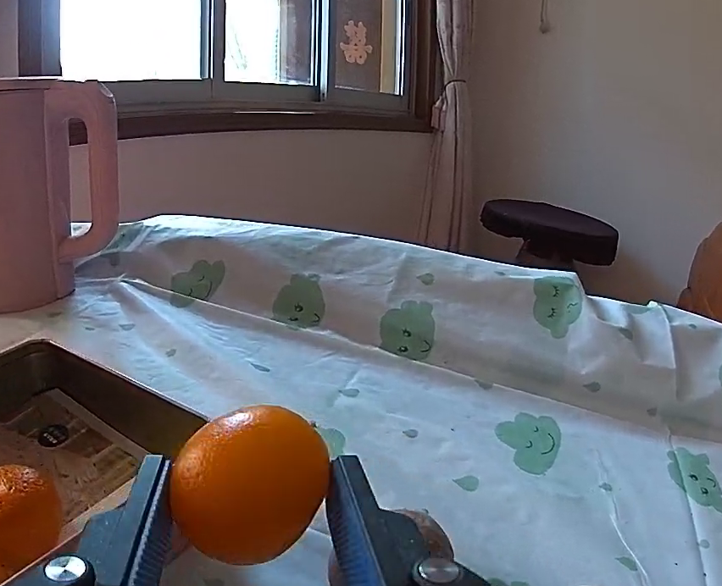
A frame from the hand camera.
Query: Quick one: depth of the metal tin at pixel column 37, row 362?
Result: 263 millimetres
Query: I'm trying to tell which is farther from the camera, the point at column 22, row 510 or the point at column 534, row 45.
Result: the point at column 534, row 45
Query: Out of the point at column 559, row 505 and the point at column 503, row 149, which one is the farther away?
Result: the point at column 503, row 149
